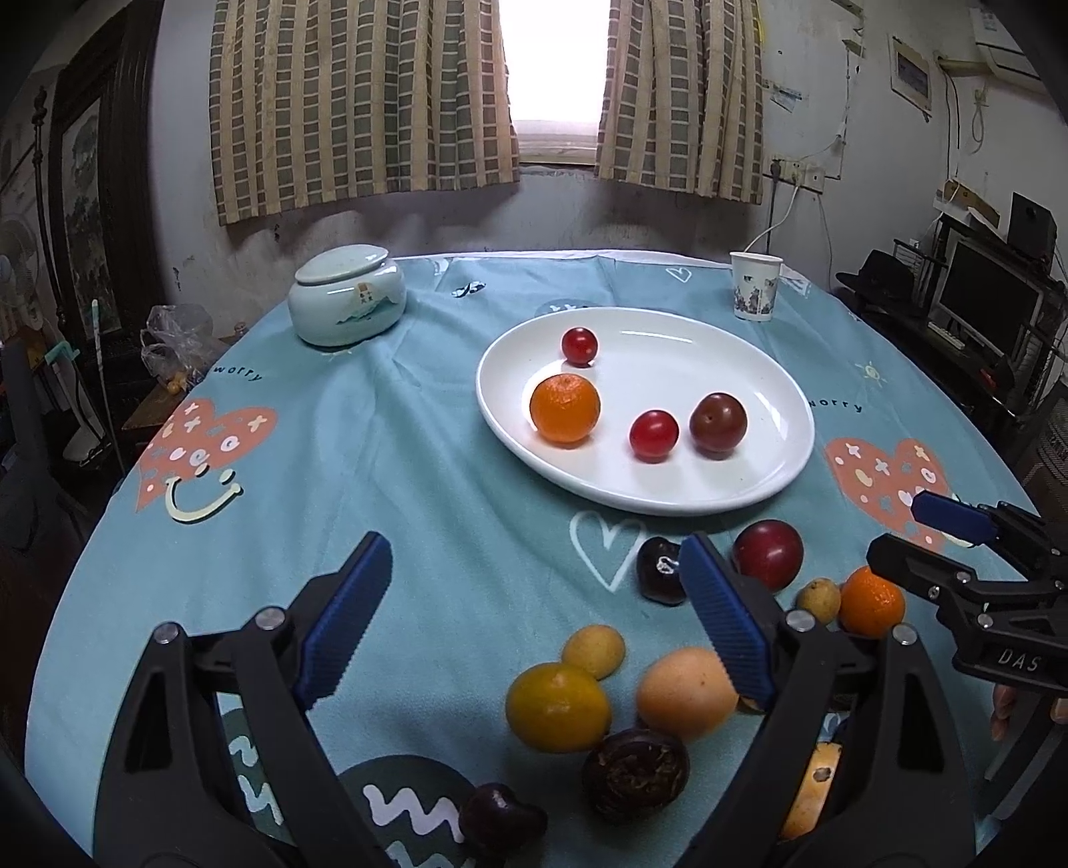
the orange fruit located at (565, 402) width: 45 millimetres
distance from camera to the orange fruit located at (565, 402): 253 millimetres
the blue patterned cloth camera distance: 280 millimetres
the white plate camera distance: 362 millimetres
